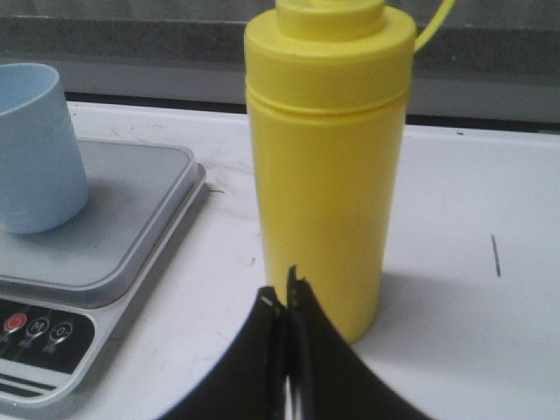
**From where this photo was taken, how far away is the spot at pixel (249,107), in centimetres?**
The distance between the lens and the spot at pixel (249,107) is 16.6 centimetres.

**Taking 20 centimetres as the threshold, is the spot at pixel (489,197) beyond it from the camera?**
Yes

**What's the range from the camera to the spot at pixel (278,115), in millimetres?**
In camera coordinates, the spot at pixel (278,115) has a depth of 153 millimetres.

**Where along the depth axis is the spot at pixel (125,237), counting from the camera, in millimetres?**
The depth of the spot at pixel (125,237) is 261 millimetres.

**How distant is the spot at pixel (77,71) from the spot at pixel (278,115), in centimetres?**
The distance separating the spot at pixel (278,115) and the spot at pixel (77,71) is roughly 40.3 centimetres.

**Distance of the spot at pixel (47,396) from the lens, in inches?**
The z-distance from the camera to the spot at pixel (47,396) is 7.9 inches.

